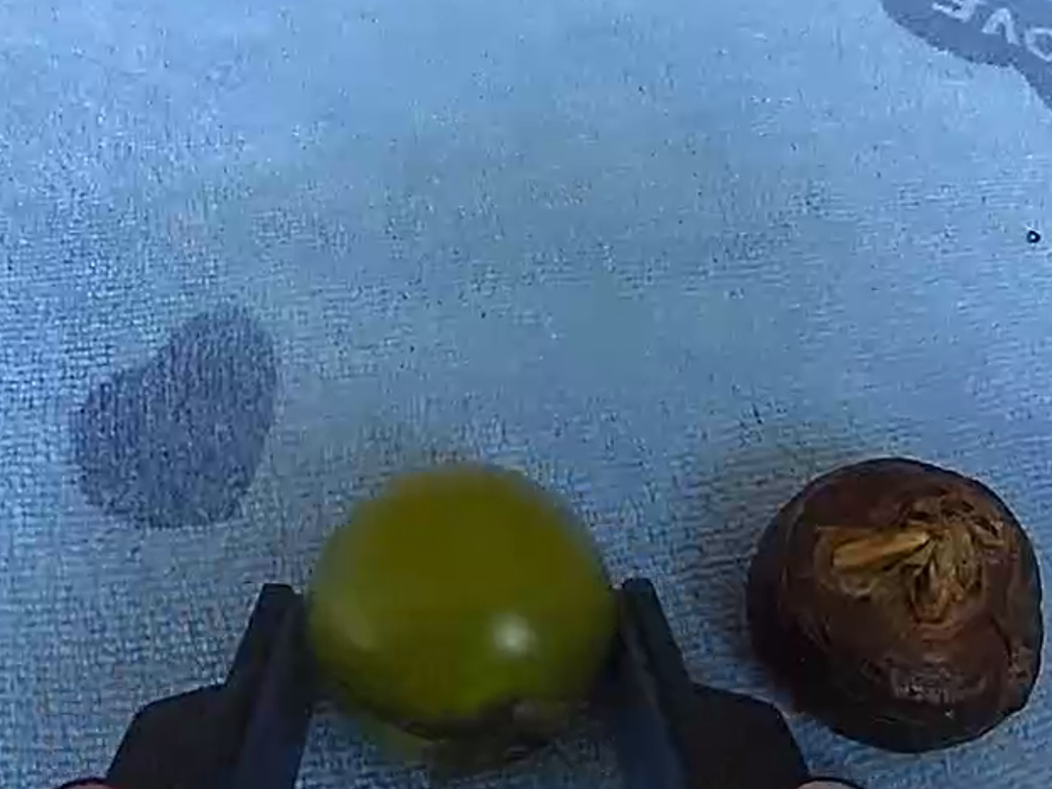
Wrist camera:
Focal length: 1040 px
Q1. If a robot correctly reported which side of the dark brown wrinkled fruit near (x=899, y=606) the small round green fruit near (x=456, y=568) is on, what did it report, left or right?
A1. left

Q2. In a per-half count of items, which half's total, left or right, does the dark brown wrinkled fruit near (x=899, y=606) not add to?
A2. left

